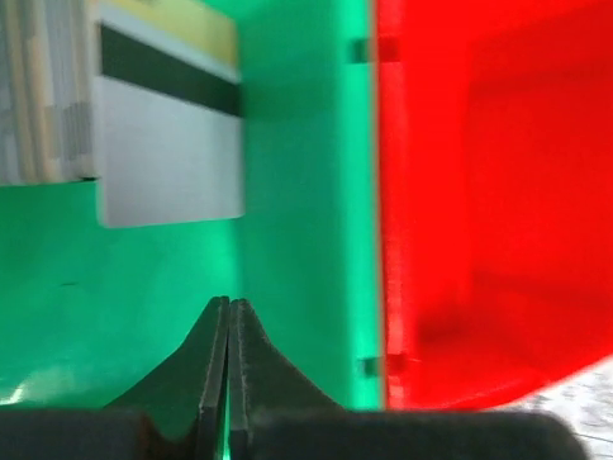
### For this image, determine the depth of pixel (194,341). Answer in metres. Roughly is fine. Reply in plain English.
Depth: 0.10 metres.

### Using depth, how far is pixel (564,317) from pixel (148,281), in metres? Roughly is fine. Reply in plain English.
Best guess: 0.17 metres.

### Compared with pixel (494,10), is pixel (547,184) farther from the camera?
yes

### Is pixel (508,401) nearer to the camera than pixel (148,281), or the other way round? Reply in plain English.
That's pixel (148,281).

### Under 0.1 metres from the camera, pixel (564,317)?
no

